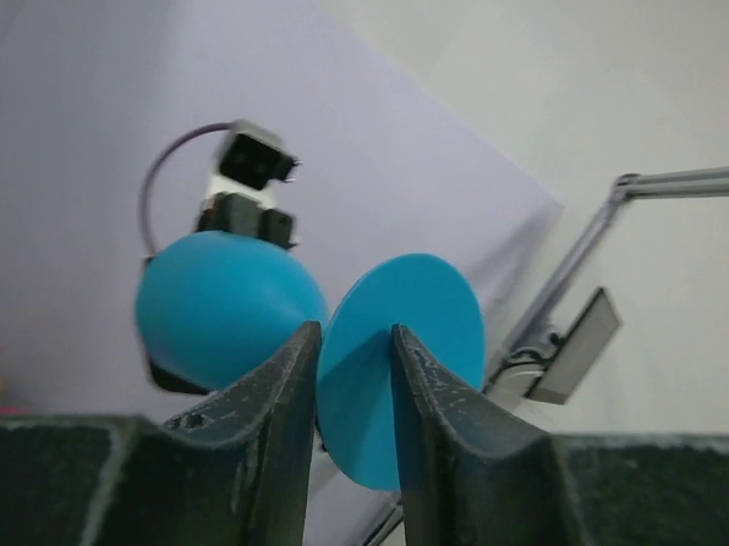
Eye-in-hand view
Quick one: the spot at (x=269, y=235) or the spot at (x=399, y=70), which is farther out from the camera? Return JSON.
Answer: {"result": "spot at (x=399, y=70)"}
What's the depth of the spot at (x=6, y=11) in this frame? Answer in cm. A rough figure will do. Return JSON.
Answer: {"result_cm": 74}
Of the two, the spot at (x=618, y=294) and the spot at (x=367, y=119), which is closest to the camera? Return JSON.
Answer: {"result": "spot at (x=367, y=119)"}
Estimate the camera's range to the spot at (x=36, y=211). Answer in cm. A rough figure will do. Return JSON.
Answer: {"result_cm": 82}
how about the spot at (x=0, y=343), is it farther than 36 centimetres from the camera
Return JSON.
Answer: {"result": true}
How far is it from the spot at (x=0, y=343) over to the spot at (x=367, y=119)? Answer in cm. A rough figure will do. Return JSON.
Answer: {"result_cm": 77}
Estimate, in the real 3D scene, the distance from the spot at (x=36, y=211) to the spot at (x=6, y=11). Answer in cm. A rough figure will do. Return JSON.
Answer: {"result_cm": 32}
